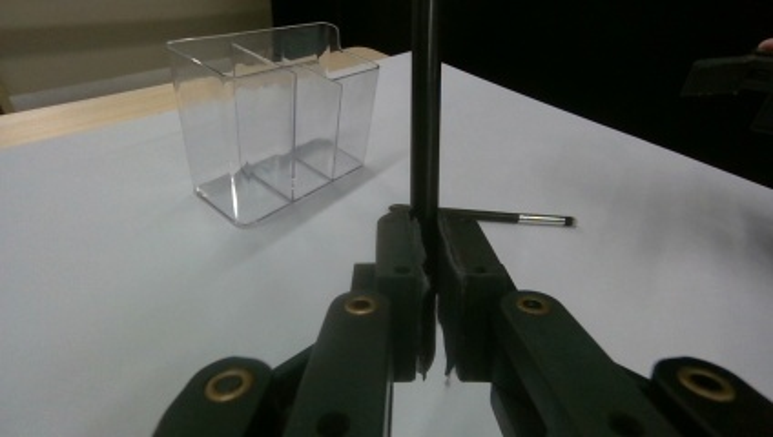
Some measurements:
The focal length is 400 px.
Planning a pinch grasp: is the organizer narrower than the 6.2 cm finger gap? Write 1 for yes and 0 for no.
0
